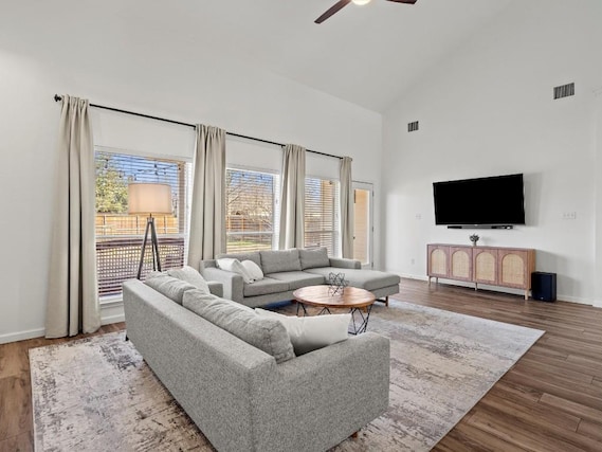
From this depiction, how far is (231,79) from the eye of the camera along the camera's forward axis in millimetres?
5124

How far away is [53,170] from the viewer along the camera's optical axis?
11.9ft

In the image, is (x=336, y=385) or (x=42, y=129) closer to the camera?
(x=336, y=385)

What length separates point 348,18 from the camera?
516cm

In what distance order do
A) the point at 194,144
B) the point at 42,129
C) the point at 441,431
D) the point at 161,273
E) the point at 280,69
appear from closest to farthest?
the point at 441,431 → the point at 161,273 → the point at 42,129 → the point at 194,144 → the point at 280,69

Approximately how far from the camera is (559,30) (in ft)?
17.8

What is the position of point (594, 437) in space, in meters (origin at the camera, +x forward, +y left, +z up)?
(1.97, -1.74, -1.26)

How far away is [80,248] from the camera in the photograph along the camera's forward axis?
3.71 metres

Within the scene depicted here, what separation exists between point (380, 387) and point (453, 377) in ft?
3.89

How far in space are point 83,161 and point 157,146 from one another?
95 centimetres

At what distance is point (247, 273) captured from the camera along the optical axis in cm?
428

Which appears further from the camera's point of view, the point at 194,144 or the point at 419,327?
the point at 194,144

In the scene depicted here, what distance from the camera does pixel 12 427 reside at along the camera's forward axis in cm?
201

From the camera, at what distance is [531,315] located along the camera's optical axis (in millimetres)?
4490

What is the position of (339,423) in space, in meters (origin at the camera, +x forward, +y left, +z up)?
(1.64, -0.19, -0.99)

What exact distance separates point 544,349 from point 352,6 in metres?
5.11

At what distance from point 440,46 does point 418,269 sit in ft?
14.8

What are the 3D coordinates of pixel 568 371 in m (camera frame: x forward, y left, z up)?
(2.84, -2.29, -1.24)

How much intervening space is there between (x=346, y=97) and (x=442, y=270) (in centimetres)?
401

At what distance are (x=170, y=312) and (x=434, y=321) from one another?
10.9 ft

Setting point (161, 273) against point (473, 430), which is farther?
point (161, 273)

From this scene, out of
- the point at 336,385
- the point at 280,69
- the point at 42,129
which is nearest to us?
the point at 336,385

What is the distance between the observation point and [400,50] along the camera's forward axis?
6.20 meters
